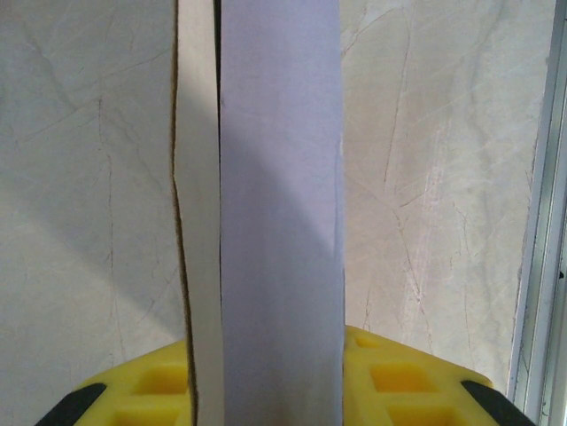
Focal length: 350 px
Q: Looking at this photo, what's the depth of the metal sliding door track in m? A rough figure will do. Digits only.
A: 0.21
